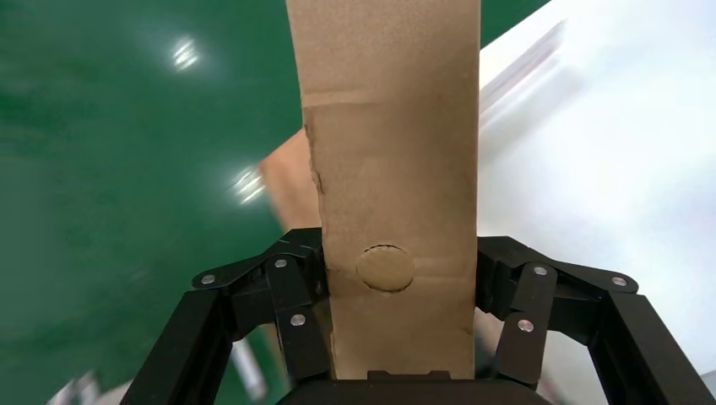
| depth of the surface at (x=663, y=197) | 450mm. |
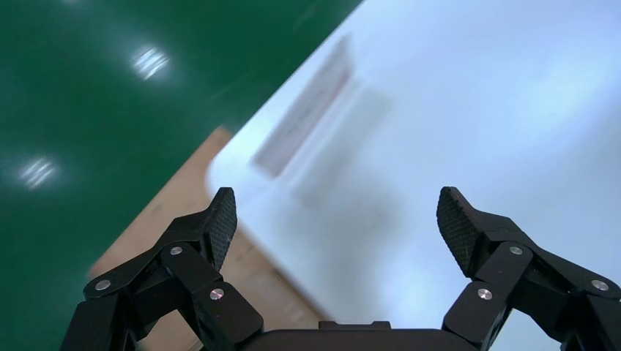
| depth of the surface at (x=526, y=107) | 350mm. |
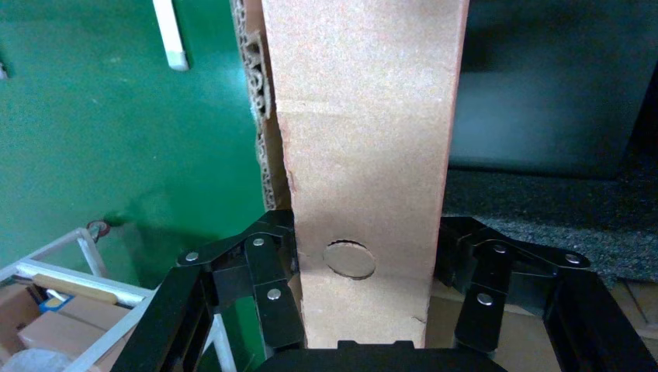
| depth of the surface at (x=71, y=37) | 1220mm. |
